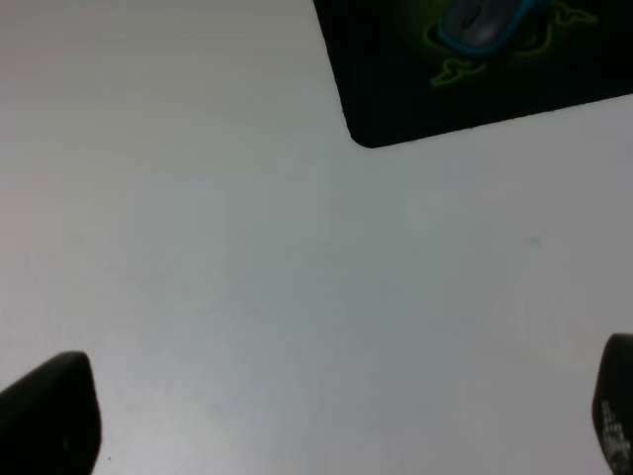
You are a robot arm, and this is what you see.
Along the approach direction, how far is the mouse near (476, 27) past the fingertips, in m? 0.402 m forward.
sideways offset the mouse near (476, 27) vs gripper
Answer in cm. I'd say 12.0 cm to the right.
